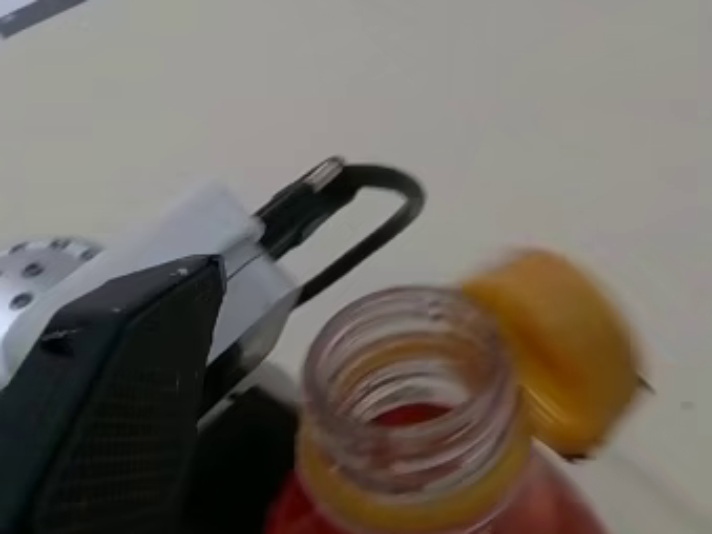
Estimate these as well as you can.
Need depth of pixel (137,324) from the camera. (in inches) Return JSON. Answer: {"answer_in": 3.1}
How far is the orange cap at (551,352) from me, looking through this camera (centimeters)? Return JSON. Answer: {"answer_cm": 11.6}
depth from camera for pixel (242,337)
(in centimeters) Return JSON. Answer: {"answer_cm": 15.0}
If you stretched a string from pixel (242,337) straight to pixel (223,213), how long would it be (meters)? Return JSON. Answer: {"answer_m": 0.022}
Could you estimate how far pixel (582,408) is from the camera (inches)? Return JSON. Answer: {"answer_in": 4.7}
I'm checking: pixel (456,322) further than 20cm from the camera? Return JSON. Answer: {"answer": false}
